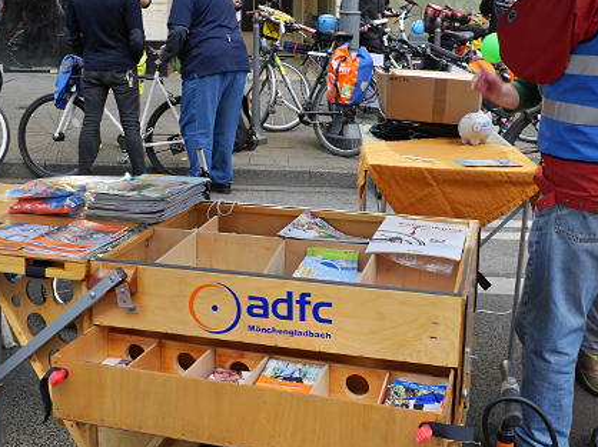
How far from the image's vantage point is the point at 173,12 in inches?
270

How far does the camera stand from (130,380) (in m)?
2.42

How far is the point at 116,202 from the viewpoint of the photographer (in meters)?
3.18

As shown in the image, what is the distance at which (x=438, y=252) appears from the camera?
112 inches

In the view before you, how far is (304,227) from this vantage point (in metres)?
3.23

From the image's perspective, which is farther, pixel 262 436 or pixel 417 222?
pixel 417 222

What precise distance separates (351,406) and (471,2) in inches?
531

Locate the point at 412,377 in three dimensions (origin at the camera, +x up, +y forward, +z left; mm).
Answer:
(-465, 2671, -342)

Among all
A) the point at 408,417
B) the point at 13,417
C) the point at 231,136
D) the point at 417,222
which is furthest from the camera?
the point at 231,136

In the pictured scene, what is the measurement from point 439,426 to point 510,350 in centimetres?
196

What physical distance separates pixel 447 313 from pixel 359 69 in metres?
6.56

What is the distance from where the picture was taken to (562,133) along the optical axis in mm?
3044

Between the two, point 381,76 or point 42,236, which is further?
point 381,76

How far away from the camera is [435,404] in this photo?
2.49 meters

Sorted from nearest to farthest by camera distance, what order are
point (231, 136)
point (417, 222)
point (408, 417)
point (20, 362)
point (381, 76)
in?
point (408, 417) → point (20, 362) → point (417, 222) → point (381, 76) → point (231, 136)

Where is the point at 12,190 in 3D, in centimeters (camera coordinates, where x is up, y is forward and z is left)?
(14, 357, 120)

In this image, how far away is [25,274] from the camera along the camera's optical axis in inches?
104

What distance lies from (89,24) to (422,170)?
4082 millimetres

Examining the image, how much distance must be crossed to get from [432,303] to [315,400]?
42 cm

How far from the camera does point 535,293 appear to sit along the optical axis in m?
3.28

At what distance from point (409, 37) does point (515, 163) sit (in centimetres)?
1120

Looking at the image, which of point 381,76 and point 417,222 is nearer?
point 417,222

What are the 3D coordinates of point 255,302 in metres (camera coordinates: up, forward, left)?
(-0.23, 2.54, 0.13)
